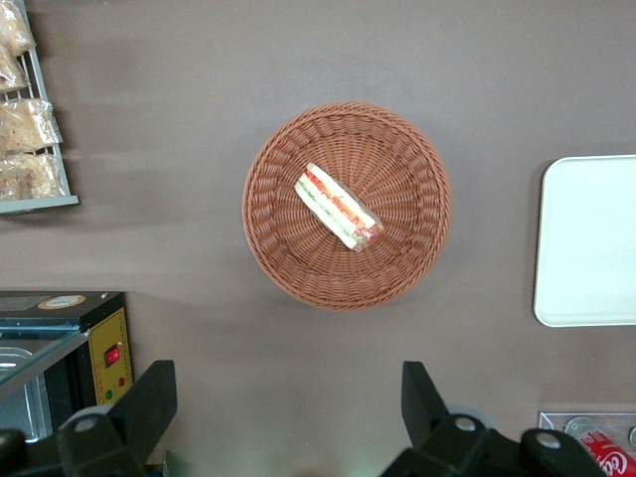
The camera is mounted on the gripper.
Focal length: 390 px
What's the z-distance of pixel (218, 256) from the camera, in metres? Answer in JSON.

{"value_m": 0.620}

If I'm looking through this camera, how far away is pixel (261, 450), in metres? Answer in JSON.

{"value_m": 0.687}

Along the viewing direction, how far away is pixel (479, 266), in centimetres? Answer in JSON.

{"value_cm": 60.8}

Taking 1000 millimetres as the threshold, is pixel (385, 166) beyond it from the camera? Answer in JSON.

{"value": false}

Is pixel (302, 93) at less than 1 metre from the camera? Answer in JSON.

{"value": true}

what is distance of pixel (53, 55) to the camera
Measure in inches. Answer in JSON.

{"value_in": 22.4}

